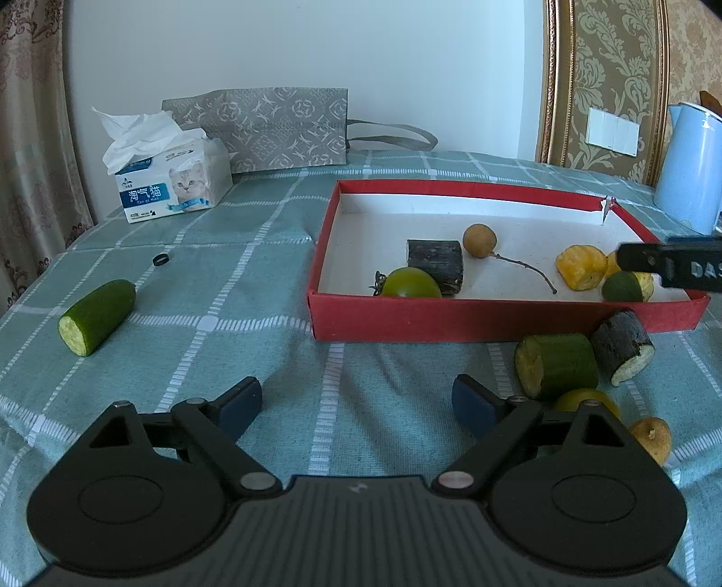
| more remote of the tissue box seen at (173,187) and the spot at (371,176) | spot at (371,176) |
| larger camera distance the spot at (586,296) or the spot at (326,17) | spot at (326,17) |
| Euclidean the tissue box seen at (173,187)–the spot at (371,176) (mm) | 259 |
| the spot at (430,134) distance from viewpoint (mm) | 556 |
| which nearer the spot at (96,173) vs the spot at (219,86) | spot at (219,86) |
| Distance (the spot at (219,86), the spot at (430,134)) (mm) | 523 |
